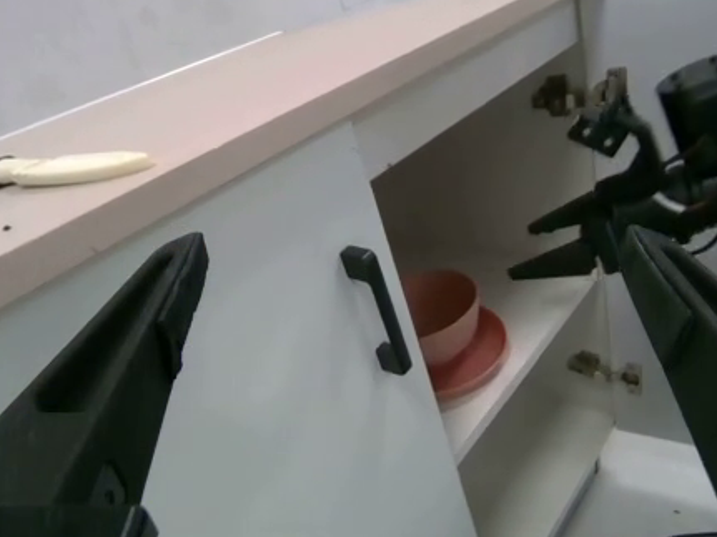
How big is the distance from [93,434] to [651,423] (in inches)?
35.11

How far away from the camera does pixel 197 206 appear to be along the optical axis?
0.274 metres

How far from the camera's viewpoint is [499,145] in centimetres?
71.8

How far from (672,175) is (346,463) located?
12.62 inches

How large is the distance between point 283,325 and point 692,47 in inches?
19.80

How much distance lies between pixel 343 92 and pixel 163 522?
257mm

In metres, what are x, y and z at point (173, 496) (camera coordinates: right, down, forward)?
(-0.096, 0.119, 0.285)

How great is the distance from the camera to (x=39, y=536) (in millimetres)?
62

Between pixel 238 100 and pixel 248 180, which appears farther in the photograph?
pixel 238 100

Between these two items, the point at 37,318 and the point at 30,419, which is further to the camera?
the point at 37,318

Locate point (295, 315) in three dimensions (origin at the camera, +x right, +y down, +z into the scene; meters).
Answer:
(-0.038, 0.028, 0.332)

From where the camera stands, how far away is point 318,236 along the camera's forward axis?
34.0cm

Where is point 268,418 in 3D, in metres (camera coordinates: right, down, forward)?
(-0.053, 0.089, 0.325)

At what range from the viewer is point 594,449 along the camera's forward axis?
804 millimetres

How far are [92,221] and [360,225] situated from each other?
17.4 centimetres

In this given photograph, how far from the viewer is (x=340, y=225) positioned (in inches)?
13.87

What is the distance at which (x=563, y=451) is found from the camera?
0.812 m

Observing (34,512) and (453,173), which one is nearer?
(34,512)

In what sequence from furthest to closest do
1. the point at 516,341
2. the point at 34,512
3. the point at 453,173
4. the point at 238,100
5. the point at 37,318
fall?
the point at 453,173
the point at 516,341
the point at 238,100
the point at 37,318
the point at 34,512

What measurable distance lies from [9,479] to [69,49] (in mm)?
868

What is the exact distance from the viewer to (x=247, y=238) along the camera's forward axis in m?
0.299

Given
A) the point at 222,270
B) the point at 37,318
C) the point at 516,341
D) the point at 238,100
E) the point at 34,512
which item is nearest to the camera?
the point at 34,512

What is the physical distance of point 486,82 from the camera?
0.462m
